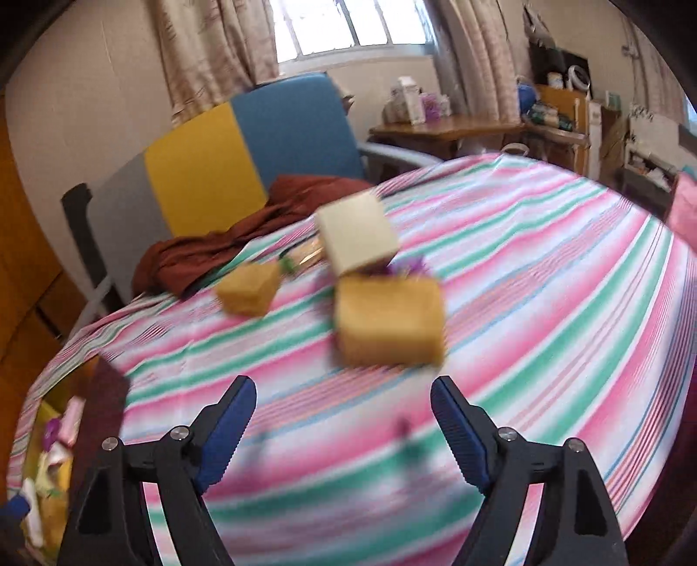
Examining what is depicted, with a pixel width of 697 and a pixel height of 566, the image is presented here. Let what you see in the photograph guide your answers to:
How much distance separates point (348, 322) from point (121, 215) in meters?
1.081

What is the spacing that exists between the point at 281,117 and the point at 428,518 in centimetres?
103.6

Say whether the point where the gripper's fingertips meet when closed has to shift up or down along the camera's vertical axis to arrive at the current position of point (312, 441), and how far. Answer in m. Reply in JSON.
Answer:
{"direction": "down", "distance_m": 0.053}

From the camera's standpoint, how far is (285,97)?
0.733m

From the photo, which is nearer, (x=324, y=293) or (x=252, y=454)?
(x=252, y=454)

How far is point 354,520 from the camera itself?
0.111 metres

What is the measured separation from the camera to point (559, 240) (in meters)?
0.234

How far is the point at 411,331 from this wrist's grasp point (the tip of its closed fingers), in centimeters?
5.3

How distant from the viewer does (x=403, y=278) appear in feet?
0.627

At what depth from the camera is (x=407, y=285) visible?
0.600 feet

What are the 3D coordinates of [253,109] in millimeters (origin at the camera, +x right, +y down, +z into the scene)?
(-310, -680, 721)

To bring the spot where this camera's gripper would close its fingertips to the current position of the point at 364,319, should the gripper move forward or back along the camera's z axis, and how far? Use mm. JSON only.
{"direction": "forward", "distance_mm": 37}

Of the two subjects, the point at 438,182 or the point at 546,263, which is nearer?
the point at 546,263

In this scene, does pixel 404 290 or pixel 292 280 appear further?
pixel 292 280

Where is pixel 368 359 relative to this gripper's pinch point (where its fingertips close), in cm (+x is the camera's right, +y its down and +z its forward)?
(1.7, 0.2, 5.3)

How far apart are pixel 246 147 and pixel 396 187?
0.641m

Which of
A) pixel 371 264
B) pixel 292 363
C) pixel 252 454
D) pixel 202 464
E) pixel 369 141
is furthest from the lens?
pixel 369 141

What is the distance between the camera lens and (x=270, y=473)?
0.143m

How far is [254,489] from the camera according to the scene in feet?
0.444

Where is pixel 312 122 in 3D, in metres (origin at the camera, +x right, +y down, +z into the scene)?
(-0.107, -0.640, 0.786)

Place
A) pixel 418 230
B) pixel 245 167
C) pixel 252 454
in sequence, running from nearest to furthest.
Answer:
pixel 252 454 → pixel 418 230 → pixel 245 167

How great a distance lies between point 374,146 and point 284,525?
998 millimetres

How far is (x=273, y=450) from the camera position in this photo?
0.515 feet

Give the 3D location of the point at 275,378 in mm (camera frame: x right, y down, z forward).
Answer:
(-54, 61, 207)

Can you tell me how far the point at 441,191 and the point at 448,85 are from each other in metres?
1.228

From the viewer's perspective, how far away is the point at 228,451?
0.080m

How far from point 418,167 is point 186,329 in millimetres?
604
